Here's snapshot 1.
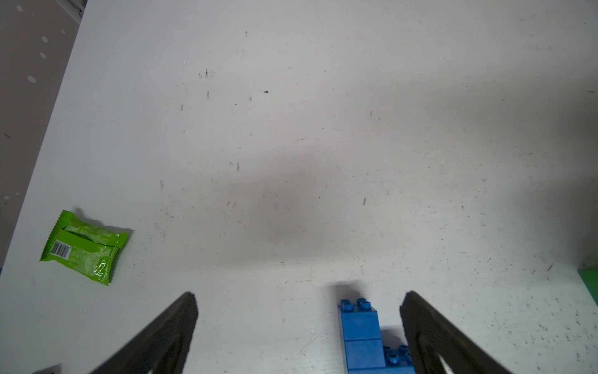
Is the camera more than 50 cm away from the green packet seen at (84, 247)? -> No
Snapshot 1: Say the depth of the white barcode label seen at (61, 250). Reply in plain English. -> From the lens, the white barcode label seen at (61, 250) is about 23.2 cm away.
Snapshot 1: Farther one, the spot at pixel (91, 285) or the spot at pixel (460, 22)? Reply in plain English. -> Between the spot at pixel (91, 285) and the spot at pixel (460, 22), the greater distance from the camera belongs to the spot at pixel (460, 22).
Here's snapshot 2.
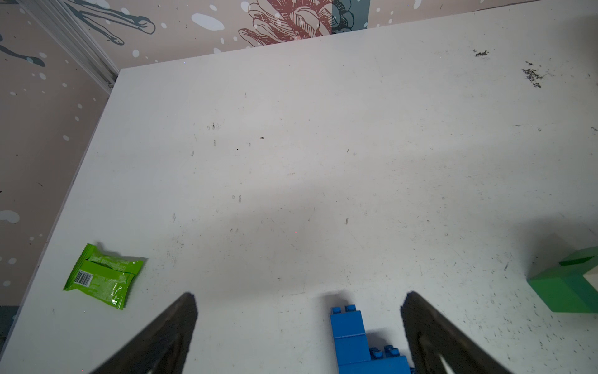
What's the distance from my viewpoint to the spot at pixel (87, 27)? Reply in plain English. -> The scene depth at the spot at pixel (87, 27) is 44.2 cm.
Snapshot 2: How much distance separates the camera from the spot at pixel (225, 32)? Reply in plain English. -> The distance between the lens and the spot at pixel (225, 32) is 48.4 cm.
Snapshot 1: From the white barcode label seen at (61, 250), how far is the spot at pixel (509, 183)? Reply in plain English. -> The straight-line distance between the white barcode label seen at (61, 250) and the spot at pixel (509, 183) is 50.6 cm.
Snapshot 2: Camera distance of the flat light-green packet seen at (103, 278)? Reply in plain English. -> From the lens, the flat light-green packet seen at (103, 278) is about 26.1 cm away.
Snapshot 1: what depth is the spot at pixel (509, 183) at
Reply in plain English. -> Looking through the camera, the spot at pixel (509, 183) is about 23.7 cm away.
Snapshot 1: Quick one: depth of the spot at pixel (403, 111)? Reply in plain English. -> The spot at pixel (403, 111) lies at roughly 27.2 cm from the camera.
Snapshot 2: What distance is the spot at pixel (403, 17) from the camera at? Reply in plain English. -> Along the camera's viewing axis, the spot at pixel (403, 17) is 50.6 cm out.
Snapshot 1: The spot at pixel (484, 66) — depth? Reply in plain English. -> The distance between the lens and the spot at pixel (484, 66) is 28.4 cm.
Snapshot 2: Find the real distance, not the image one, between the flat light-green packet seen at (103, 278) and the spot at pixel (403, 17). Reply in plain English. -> Going straight from the flat light-green packet seen at (103, 278) to the spot at pixel (403, 17) covers 73.6 cm.
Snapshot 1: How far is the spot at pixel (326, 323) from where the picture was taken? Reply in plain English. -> From where the picture was taken, the spot at pixel (326, 323) is about 20.8 cm away.
